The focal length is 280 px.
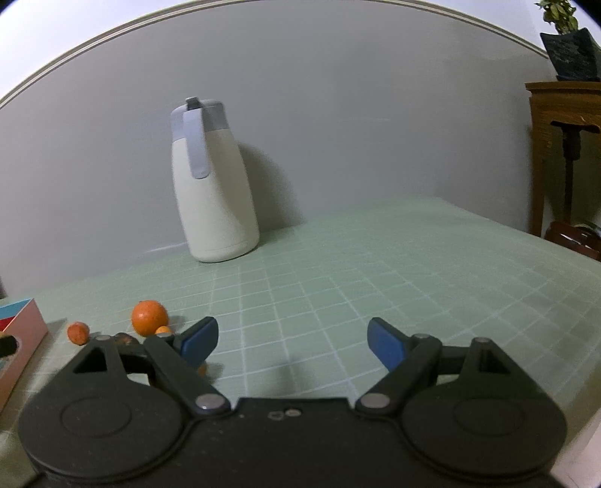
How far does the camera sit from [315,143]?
543 millimetres

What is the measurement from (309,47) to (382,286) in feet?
1.675

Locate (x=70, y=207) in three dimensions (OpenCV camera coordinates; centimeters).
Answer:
(-52.2, -11.4, 49.0)

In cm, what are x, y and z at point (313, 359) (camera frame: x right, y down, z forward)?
(1.5, 8.4, 21.4)

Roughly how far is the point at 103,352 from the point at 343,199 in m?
0.567

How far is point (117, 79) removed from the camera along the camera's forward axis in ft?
1.387

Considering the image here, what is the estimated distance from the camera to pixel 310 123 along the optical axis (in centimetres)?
52.8

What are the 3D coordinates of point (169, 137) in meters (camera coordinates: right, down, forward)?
(-0.254, -0.241, 0.492)

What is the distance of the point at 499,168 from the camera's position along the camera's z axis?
2.074 ft

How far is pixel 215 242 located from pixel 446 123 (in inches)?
23.96

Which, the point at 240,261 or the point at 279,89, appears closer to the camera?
the point at 240,261

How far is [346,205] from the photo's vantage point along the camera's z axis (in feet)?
1.957

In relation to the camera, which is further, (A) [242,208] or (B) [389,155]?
(B) [389,155]

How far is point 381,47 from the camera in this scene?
19.14 inches

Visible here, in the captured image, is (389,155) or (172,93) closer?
(172,93)

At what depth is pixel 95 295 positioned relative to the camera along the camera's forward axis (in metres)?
0.403

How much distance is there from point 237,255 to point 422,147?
489 mm

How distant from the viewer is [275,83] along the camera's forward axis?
1.607 ft

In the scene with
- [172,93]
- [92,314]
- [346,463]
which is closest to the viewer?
[346,463]

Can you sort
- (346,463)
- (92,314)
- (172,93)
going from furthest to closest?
(172,93) > (92,314) > (346,463)

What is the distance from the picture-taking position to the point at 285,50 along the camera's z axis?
46.6 cm

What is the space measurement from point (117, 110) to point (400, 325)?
0.638 metres

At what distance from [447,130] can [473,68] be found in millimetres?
238
